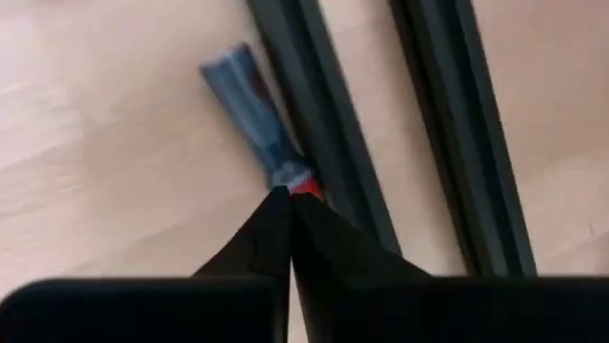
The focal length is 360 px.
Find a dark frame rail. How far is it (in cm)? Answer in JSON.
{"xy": [327, 131], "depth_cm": 13.4}
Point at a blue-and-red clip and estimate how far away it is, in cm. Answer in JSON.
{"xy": [252, 122], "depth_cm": 13.3}
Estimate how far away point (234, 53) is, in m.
0.130
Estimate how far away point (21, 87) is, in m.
0.129
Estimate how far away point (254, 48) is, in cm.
14.0
